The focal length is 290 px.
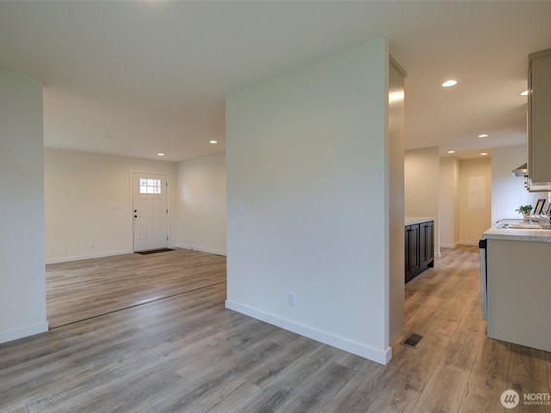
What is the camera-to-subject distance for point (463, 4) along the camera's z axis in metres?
1.84

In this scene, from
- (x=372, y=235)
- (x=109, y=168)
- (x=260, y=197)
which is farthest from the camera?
(x=109, y=168)

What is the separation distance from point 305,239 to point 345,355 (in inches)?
40.9

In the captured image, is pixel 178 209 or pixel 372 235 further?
pixel 178 209

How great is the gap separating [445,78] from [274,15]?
1.99m

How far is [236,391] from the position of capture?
6.52ft

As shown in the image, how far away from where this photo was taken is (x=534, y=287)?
2.48m

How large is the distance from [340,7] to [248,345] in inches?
108

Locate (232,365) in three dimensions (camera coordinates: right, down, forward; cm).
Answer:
(-34, 125, 228)

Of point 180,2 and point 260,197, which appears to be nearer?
point 180,2

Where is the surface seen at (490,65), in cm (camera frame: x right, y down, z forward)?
(201, -132, 269)

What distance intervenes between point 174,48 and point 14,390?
278cm

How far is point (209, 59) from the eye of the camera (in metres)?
2.59

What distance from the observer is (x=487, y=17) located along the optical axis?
197cm

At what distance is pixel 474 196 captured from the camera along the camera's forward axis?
8384 millimetres

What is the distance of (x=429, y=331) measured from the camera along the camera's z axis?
9.34 ft

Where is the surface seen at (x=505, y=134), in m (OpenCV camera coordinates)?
(4.29, -1.35, 5.35)

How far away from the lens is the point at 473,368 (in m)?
2.20

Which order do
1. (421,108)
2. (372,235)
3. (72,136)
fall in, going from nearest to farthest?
1. (372,235)
2. (421,108)
3. (72,136)

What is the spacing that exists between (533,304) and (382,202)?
1669 mm

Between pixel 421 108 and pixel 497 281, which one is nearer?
pixel 497 281

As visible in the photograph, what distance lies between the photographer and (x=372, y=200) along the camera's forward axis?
2.31 m

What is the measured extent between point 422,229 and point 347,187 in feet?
10.5
